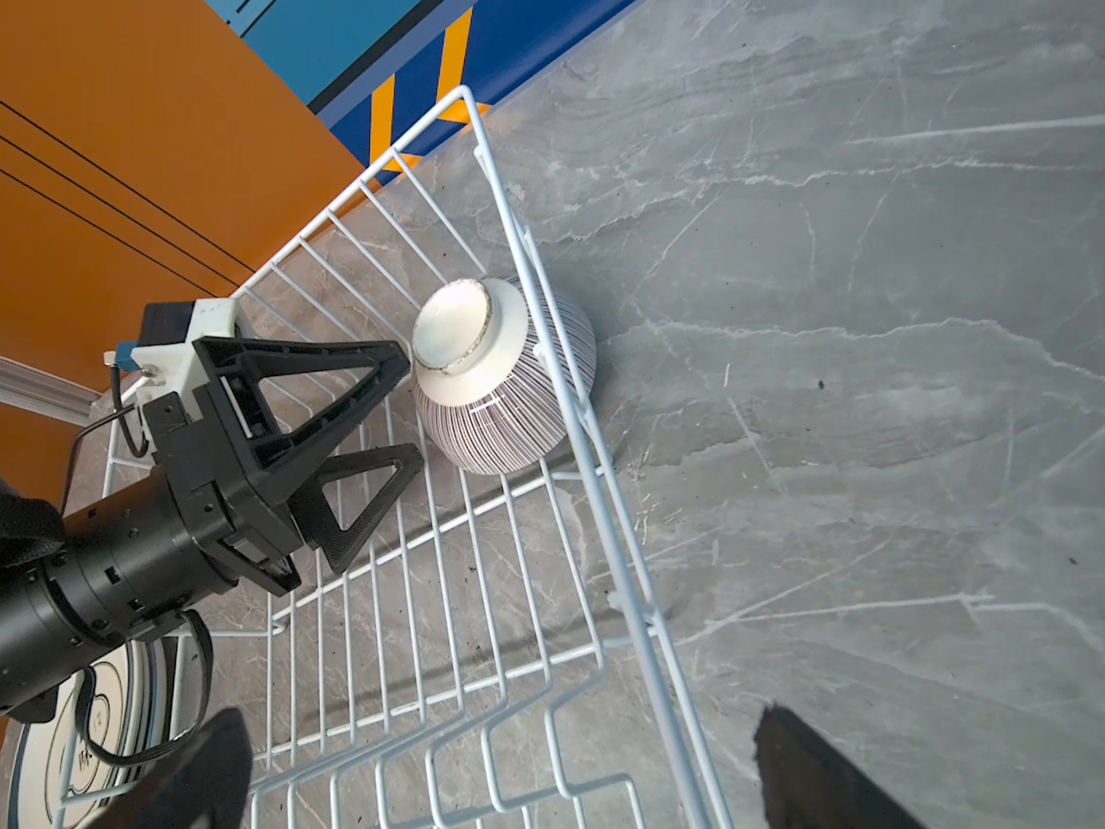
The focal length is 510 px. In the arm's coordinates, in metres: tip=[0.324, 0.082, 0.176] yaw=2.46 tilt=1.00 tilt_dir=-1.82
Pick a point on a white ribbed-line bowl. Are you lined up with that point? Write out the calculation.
White ribbed-line bowl: pixel (496, 435)
Going straight down, the gripper lands at: (703, 699)
Offset right in the picture ~ -0.072 m
Offset up in the picture ~ 0.114 m
Picture right, in the arm's axes = (cos(yaw), sin(yaw)) = (cos(2.46), sin(2.46)) = (-0.777, 0.630)
Picture up, in the arm's axes = (-sin(yaw), cos(yaw)) = (-0.630, -0.777)
Move = offset right * picture right + offset up * picture up = -0.072 * (-0.777, 0.630) + 0.114 * (-0.630, -0.777) = (-0.016, -0.134) m
Goal = tip + move = (0.324, 0.082) + (-0.016, -0.134) = (0.308, -0.052) m
Length of the move = sqrt((-0.016)**2 + (-0.134)**2) = 0.135 m
Lined up (within 0.02 m)? 0.135 >= 0.02, so no
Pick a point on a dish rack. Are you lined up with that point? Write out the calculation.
Dish rack: pixel (440, 678)
Going straight down, the gripper lands at: (703, 699)
Offset right in the picture ~ -0.146 m
Offset up in the picture ~ 0.008 m
Picture right, in the arm's axes = (cos(yaw), sin(yaw)) = (cos(2.46), sin(2.46)) = (-0.777, 0.630)
Picture up, in the arm's axes = (-sin(yaw), cos(yaw)) = (-0.630, -0.777)
Move = offset right * picture right + offset up * picture up = -0.146 * (-0.777, 0.630) + 0.008 * (-0.630, -0.777) = (0.108, -0.098) m
Goal = tip + move = (0.324, 0.082) + (0.108, -0.098) = (0.432, -0.016) m
Length of the move = sqrt(0.108**2 + (-0.098)**2) = 0.146 m
Lined up (within 0.02 m)? 0.146 >= 0.02, so no
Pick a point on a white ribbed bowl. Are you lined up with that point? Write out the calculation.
White ribbed bowl: pixel (485, 387)
Going straight down, the gripper lands at: (703, 699)
Offset right in the picture ~ -0.067 m
Offset up in the picture ~ 0.131 m
Picture right, in the arm's axes = (cos(yaw), sin(yaw)) = (cos(2.46), sin(2.46)) = (-0.777, 0.630)
Picture up, in the arm's axes = (-sin(yaw), cos(yaw)) = (-0.630, -0.777)
Move = offset right * picture right + offset up * picture up = -0.067 * (-0.777, 0.630) + 0.131 * (-0.630, -0.777) = (-0.030, -0.144) m
Goal = tip + move = (0.324, 0.082) + (-0.030, -0.144) = (0.294, -0.062) m
Length of the move = sqrt((-0.030)**2 + (-0.144)**2) = 0.147 m
Lined up (within 0.02 m)? 0.147 >= 0.02, so no
